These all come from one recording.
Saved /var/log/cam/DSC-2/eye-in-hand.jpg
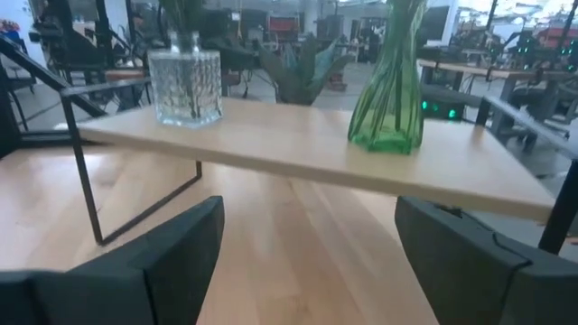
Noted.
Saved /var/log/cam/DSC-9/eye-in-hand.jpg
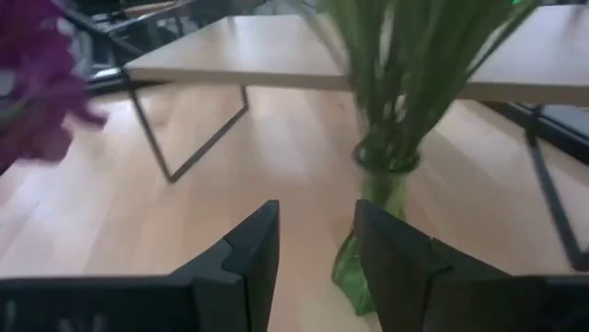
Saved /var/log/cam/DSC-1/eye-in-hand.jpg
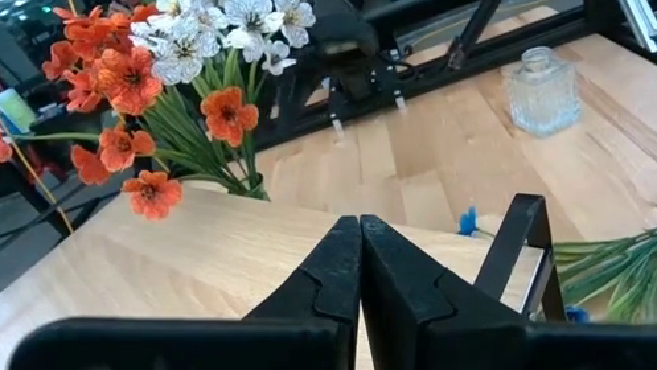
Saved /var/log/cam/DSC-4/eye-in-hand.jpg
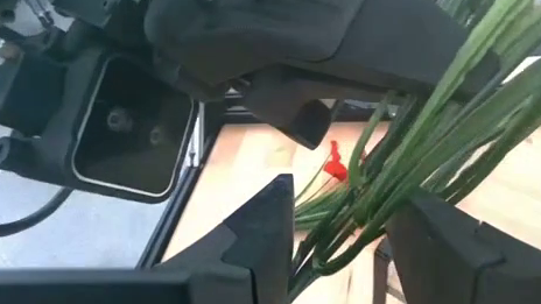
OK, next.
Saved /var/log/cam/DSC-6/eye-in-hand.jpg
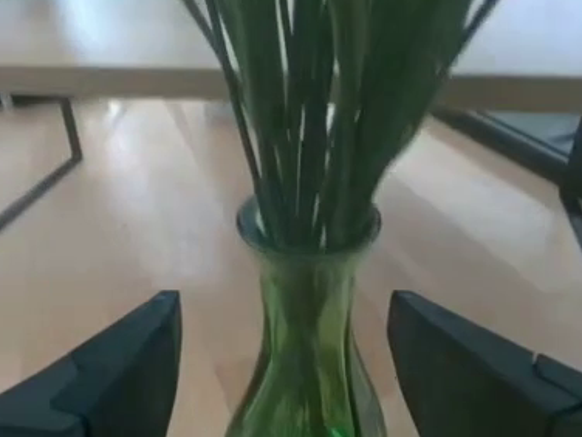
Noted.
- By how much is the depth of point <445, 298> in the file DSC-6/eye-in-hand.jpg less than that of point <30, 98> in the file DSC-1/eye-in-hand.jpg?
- 80.9 inches
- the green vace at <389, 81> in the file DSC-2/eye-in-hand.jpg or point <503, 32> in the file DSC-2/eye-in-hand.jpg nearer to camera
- The green vace at <389, 81> in the file DSC-2/eye-in-hand.jpg
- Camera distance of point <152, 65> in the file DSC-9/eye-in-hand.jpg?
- 11.0 inches
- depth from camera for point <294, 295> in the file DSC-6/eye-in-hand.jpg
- 5.4 inches
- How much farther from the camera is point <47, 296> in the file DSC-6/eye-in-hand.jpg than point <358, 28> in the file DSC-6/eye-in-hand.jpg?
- 7.9 inches
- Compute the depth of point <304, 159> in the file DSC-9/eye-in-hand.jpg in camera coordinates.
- 15.3 inches
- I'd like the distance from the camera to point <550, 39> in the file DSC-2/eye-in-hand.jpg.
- 111.8 inches
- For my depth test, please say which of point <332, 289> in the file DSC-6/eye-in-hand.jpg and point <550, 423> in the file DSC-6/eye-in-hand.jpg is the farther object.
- Point <332, 289> in the file DSC-6/eye-in-hand.jpg
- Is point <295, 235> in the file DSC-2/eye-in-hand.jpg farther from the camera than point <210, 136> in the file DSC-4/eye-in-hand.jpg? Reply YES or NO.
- NO
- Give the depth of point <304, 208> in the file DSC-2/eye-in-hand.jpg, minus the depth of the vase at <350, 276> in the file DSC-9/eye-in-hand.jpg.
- 8.6 inches
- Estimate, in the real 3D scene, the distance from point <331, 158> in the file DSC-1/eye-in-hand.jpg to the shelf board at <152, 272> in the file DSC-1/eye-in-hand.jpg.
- 14.8 inches
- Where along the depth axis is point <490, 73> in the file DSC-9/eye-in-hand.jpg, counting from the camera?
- 7.3 inches
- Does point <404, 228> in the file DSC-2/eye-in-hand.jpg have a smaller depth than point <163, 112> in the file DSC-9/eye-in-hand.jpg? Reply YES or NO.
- YES
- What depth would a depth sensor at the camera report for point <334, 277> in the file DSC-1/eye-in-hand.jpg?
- 2.9 inches
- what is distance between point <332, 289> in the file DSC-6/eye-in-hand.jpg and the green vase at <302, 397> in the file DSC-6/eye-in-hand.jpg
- 1.7 inches
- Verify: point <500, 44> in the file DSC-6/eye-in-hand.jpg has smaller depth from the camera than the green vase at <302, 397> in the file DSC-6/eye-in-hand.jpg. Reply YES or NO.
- NO
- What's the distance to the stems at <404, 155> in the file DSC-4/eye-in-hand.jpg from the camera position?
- 3.6 inches
